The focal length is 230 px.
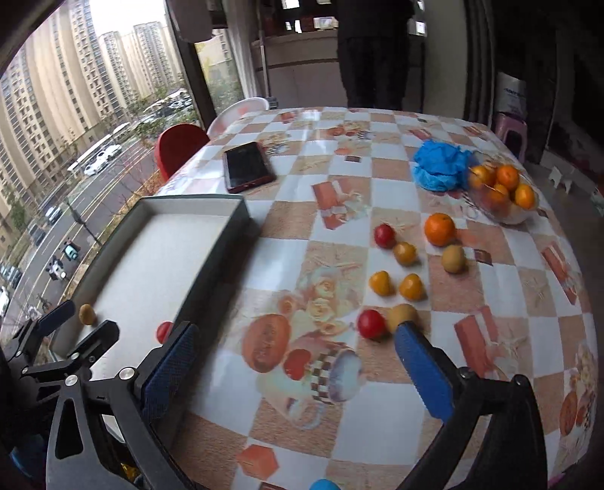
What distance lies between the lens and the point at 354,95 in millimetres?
982

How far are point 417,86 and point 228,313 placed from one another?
167.4cm

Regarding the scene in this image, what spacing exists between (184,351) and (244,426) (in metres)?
0.102

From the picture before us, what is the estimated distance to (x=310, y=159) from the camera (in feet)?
1.180

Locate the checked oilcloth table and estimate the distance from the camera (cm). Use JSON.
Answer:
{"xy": [339, 188], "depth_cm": 29.9}

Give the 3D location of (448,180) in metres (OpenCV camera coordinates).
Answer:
(0.209, -0.106, 0.256)

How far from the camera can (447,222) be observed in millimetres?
197

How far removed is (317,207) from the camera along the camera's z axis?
280 mm

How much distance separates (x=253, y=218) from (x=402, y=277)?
0.617 ft

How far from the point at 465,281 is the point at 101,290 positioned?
44.8 cm

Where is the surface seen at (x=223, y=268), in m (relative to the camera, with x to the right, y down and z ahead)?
(-0.078, 0.011, 0.238)

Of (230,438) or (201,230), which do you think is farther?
(201,230)

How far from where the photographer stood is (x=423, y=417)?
123 mm

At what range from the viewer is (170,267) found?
25.0cm

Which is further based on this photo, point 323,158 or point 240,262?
point 323,158

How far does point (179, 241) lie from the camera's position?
0.905 feet

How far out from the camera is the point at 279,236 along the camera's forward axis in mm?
259

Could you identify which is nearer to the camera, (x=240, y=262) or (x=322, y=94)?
(x=240, y=262)
